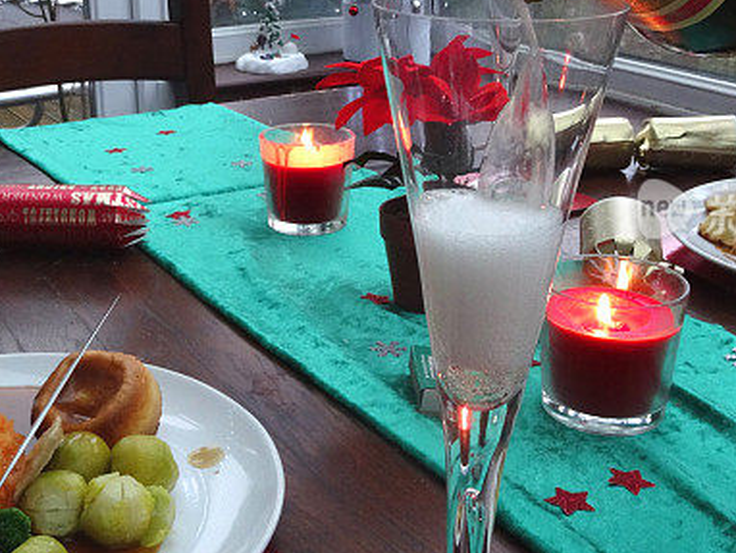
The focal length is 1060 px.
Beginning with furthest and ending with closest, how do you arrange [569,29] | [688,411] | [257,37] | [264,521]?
[257,37], [688,411], [264,521], [569,29]

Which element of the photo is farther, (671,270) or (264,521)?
(671,270)

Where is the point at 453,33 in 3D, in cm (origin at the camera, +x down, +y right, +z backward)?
(-11, 4, -47)

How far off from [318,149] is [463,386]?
0.59m

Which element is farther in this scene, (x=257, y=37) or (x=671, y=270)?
(x=257, y=37)

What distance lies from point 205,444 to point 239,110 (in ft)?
3.00

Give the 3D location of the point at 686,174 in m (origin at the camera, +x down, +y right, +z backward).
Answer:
(-0.12, 0.36, -1.23)

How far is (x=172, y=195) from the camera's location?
117cm

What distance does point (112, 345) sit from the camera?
83 centimetres

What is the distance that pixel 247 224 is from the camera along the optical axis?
1.09 metres

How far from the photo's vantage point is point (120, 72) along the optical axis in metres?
1.65

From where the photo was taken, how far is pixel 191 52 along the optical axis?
1684 mm

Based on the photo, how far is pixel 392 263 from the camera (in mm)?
899

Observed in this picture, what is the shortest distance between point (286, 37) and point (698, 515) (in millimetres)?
2650

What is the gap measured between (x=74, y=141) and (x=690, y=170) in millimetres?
768

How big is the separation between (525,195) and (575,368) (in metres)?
0.26

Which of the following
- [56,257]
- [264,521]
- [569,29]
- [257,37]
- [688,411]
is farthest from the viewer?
[257,37]

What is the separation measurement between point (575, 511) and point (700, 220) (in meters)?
0.48

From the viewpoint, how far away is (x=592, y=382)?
0.72 meters

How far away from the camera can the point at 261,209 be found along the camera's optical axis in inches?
44.5

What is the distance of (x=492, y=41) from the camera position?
0.49 metres

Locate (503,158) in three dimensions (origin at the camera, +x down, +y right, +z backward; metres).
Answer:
(-0.06, 0.06, -0.50)
